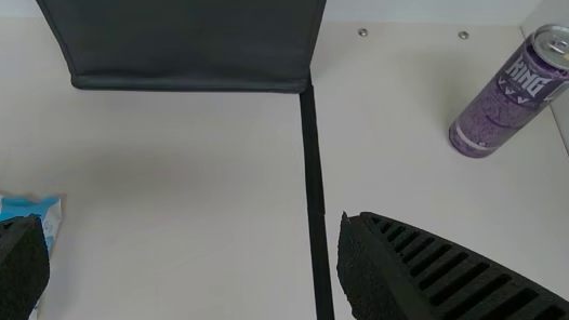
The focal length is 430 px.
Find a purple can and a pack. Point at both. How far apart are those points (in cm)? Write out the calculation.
Purple can: pixel (510, 96), depth ≈ 40.8 cm
Pack: pixel (11, 208), depth ≈ 45.1 cm
Gap across the image ≈ 51.7 cm
Depth gap = 45.1 - 40.8 = 4.3 cm
Straight-line distance = √(gap across the image² + depth gap²) = √(51.7² + 4.3²) = 51.9 cm
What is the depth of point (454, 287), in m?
0.08
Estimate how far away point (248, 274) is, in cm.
43.9
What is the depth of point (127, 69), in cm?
51.9
